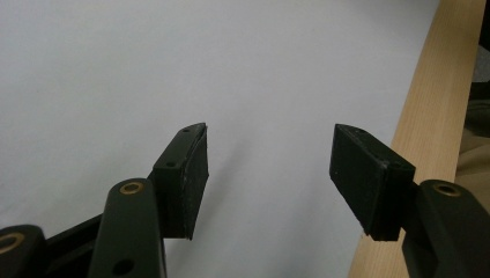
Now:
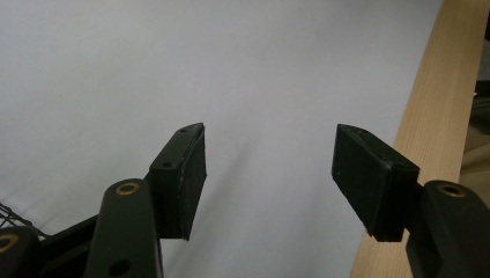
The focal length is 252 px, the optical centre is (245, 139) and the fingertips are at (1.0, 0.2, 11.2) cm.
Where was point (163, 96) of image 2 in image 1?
[156, 94]
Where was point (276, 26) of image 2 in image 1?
[273, 21]
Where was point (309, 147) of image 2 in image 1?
[305, 149]
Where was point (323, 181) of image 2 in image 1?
[320, 181]
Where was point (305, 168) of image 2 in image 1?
[302, 170]
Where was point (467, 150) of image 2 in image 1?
[463, 151]
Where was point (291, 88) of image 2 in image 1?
[288, 88]
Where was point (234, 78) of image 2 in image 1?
[229, 76]
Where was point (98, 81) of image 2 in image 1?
[85, 76]
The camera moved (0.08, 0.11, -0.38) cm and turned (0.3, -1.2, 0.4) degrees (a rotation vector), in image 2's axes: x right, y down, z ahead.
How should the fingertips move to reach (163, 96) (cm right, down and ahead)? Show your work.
Same point in image 1: (156, 94)
Lens distortion: small
Corrected for the turn = (156, 94) rotated by (-0.3, 1.2, -0.4) degrees = (162, 96)
Parallax in x = 162 - 163 = -1 px, too small to triangulate
Depth ≈ 17.6 cm
Right of the camera = (x - centre x) · depth / focal length = (163 - 245) · 17.6 / 252 = -5.7 cm
Down from the camera = (y - centre y) · depth / focal length = (96 - 139) · 17.6 / 252 = -3.0 cm
Offset = (right, down, depth) - fingertips = (-5.7, -3.0, 17.6) - (1.0, 0.2, 11.2) = (-6.7, -3.2, 6.4) cm
Would closing now pinch that exact spot? no
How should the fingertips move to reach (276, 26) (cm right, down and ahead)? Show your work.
Same point in image 1: (273, 21)
Lens distortion: small
Corrected for the turn = (273, 21) rotated by (-0.3, 1.2, -0.4) degrees = (277, 22)
Parallax in y = 22 - 26 = -4 px, too small to triangulate
Depth ≈ 21.7 cm
Right of the camera = (x - centre x) · depth / focal length = (276 - 245) · 21.7 / 252 = 2.7 cm
Down from the camera = (y - centre y) · depth / focal length = (26 - 139) · 21.7 / 252 = -9.7 cm
Offset = (right, down, depth) - fingertips = (2.7, -9.7, 21.7) - (1.0, 0.2, 11.2) = (1.7, -9.9, 10.5) cm
Would closing now pinch that exact spot? no
